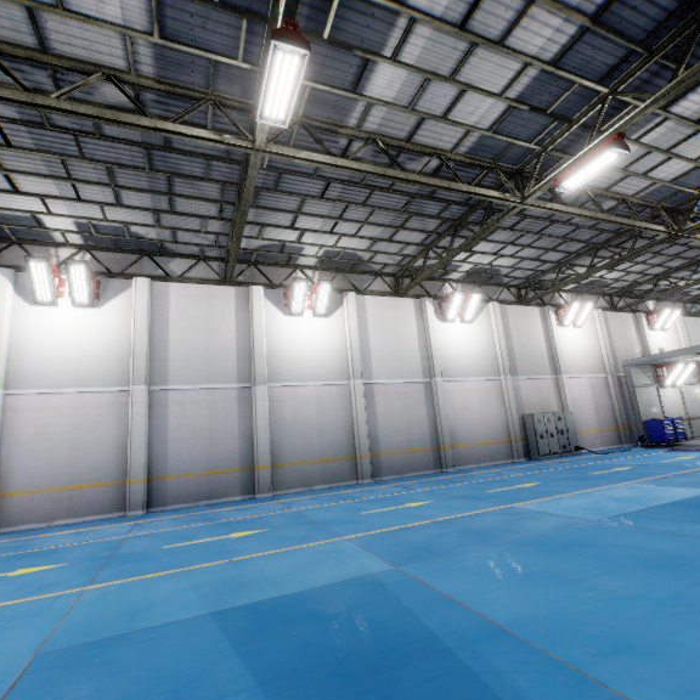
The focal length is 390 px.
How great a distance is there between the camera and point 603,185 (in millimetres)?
12783

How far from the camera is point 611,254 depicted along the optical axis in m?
18.3

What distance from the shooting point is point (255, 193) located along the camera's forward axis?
38.4ft

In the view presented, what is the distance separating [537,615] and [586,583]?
1023mm

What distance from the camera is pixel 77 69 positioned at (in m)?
7.50

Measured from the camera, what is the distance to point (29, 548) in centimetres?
869

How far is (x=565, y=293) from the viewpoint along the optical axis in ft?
74.3

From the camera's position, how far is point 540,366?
806 inches

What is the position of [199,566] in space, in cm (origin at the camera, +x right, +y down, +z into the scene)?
(-239, 346, 616)

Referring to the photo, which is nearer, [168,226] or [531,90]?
[531,90]

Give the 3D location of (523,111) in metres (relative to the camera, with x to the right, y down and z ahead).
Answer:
(4.21, -5.79, 9.51)

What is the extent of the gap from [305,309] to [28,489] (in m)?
10.7

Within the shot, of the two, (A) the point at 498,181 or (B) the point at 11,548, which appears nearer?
(B) the point at 11,548

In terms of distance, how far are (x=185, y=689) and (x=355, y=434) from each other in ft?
41.9

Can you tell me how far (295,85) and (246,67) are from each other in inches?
74.4

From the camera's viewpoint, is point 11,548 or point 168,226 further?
point 168,226

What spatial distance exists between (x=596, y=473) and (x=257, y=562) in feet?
37.2

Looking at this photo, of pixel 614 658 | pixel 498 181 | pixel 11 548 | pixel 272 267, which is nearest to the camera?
pixel 614 658

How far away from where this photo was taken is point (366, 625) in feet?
12.3

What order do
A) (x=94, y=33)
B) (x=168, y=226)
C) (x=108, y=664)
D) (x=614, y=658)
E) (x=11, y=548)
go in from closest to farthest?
(x=614, y=658) → (x=108, y=664) → (x=94, y=33) → (x=11, y=548) → (x=168, y=226)

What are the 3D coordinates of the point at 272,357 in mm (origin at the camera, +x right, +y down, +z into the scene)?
(-3022, 319, 15286)

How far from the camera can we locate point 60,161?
32.5 feet

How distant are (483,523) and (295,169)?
32.5 feet
